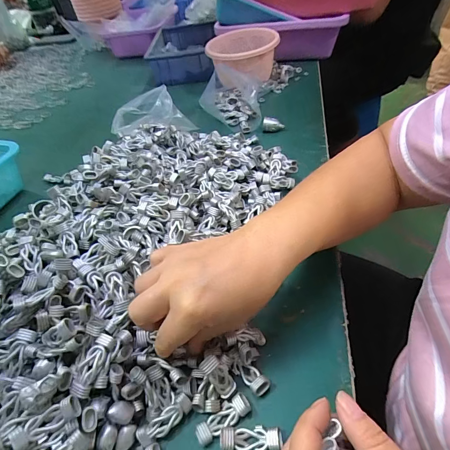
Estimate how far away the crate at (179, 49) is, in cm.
77.6
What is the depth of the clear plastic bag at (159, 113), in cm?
53.9
